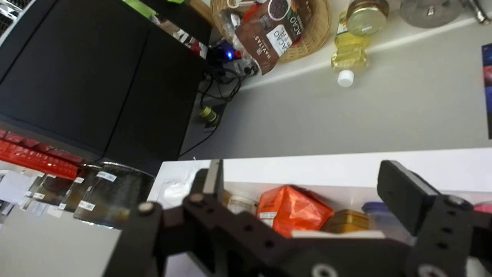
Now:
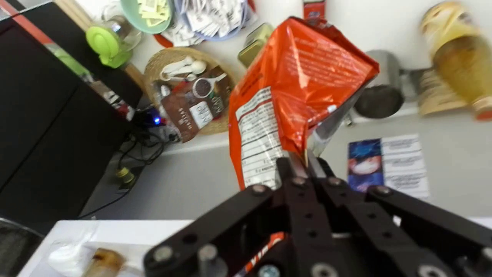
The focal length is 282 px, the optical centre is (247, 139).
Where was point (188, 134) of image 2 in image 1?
[268, 64]
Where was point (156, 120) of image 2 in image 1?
[229, 54]
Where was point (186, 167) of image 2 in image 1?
[268, 100]
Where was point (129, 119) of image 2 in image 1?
[203, 57]
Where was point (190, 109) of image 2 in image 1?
[267, 35]
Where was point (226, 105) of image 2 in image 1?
[306, 25]
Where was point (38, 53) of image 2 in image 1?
[108, 0]
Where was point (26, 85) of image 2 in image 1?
[107, 37]
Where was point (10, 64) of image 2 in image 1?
[89, 18]
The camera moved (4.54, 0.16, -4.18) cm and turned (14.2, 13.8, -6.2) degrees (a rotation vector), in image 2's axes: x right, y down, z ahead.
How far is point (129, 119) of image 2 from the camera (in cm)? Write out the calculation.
Same point in image 1: (203, 57)
Lens distortion: small
Without the rotation = (203, 57) rotated by (-14.2, -13.8, 6.2) degrees = (138, 118)
Disparity in x = 138 - 129 = 9 px, too small to triangulate
Depth ≈ 80.6 cm
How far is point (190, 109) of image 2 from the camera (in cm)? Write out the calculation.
Same point in image 1: (267, 35)
Lens distortion: small
Without the rotation = (267, 35) rotated by (-14.2, -13.8, 6.2) degrees = (206, 108)
Disparity in x = 206 - 190 = 16 px
Pixels from centre = 206 - 247 = -41 px
Depth = (focal length * move right - pixels from centre * move ahead) / disparity = (282 * 4.54 - (-41) * (-4.18)) / 16 = (1280.28 - 171.38) / 16 = 1108.9 / 16 = 69.3 cm
